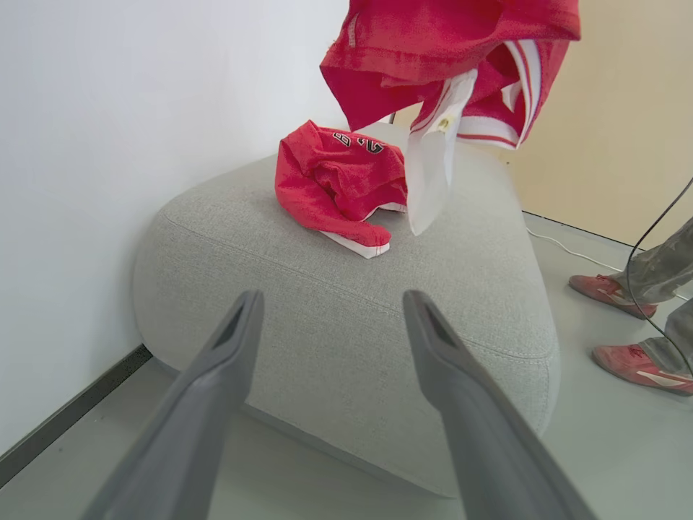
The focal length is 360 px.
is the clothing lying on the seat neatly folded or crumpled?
crumpled in a heap

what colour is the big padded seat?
the padded seat is grey.

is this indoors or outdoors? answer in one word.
indoors

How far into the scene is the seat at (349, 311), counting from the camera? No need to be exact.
Roughly 384 millimeters from the viewpoint.

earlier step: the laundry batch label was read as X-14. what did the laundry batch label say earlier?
the laundry batch label said X-14.

